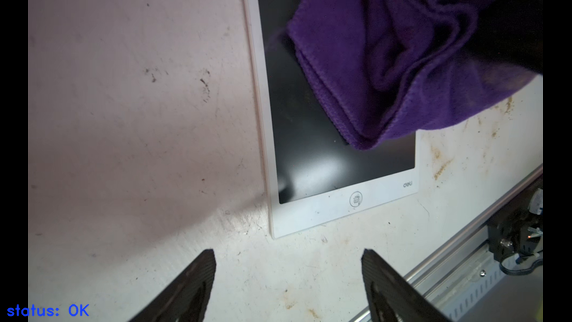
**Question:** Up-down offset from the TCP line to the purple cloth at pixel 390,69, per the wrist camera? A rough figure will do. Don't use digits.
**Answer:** eighty-three millimetres up

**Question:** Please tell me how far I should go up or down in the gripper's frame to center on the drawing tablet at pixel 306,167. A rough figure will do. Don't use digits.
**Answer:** nineteen millimetres up

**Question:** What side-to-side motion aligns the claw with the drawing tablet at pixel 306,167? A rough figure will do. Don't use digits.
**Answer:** sixteen millimetres right

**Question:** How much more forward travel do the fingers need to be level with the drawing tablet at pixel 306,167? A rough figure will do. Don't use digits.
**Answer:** sixty-one millimetres

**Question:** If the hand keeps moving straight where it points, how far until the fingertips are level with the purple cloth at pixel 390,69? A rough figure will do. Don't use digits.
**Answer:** eighty-six millimetres

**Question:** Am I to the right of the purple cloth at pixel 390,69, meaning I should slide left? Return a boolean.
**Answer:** false

